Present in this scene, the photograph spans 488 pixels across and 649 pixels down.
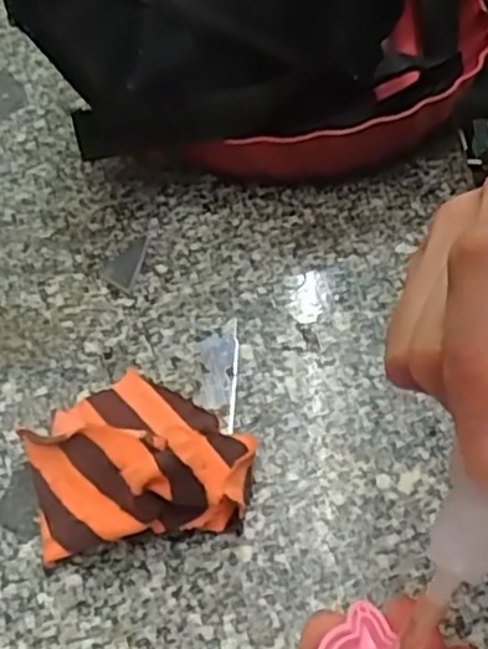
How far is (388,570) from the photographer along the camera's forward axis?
30.6 centimetres

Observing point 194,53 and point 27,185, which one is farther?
point 27,185

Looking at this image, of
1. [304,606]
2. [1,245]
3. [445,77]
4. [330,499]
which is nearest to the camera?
[304,606]

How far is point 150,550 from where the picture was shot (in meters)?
0.320

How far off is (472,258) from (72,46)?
330 millimetres

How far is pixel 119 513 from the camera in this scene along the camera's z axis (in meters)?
0.307

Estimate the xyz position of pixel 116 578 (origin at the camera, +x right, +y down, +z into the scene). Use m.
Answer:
(-0.053, 0.106, 0.312)

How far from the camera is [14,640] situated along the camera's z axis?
0.298 meters

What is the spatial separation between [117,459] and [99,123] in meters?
0.188

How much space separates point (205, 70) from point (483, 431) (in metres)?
0.330

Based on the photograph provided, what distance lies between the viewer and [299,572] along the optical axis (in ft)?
1.009

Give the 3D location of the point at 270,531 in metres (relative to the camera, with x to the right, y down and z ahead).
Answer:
(0.011, 0.090, 0.321)

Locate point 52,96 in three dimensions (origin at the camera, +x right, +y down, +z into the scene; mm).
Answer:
(-131, -156, 556)

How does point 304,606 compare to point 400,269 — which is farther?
point 400,269

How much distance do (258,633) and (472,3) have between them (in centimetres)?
43.7

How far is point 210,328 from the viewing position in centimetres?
40.3

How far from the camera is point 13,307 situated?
423 millimetres

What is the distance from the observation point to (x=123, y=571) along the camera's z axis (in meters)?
0.314

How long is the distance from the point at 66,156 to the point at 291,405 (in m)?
0.247

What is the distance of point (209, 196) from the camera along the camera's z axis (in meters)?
0.475

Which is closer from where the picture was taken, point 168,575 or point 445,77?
point 168,575

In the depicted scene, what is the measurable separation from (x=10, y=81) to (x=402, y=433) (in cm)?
39.5

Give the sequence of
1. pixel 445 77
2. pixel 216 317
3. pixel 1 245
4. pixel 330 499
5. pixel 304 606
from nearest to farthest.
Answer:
1. pixel 304 606
2. pixel 330 499
3. pixel 216 317
4. pixel 1 245
5. pixel 445 77
